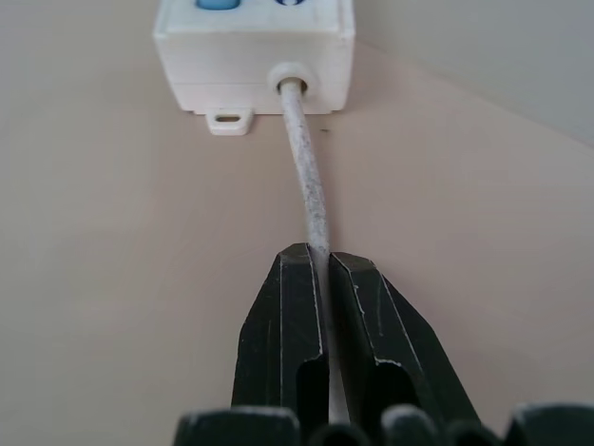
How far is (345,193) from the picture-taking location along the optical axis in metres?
0.129

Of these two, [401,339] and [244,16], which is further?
[244,16]

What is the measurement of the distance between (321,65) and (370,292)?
8.3 cm

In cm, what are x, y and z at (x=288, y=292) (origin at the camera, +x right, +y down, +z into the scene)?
(-0.2, 1.3, 7.1)

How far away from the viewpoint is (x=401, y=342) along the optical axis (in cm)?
6.4

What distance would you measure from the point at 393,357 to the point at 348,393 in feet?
0.049

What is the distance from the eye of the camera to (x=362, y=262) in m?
0.083

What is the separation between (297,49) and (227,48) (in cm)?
2.2

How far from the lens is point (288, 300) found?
0.069 meters

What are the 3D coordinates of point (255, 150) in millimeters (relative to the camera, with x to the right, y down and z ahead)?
(-15, -26, 136)

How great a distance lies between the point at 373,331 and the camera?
6.5 cm

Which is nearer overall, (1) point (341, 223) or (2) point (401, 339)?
(2) point (401, 339)

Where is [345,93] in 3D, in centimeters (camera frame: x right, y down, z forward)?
(1.7, -4.6, 13.3)

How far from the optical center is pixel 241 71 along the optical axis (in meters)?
0.125

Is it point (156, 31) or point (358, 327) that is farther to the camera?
point (156, 31)

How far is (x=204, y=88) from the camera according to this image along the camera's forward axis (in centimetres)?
13.1

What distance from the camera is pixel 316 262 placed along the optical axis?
9.4cm

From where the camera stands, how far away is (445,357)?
6.4cm

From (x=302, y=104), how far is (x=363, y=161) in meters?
0.030

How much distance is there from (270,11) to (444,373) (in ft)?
0.372
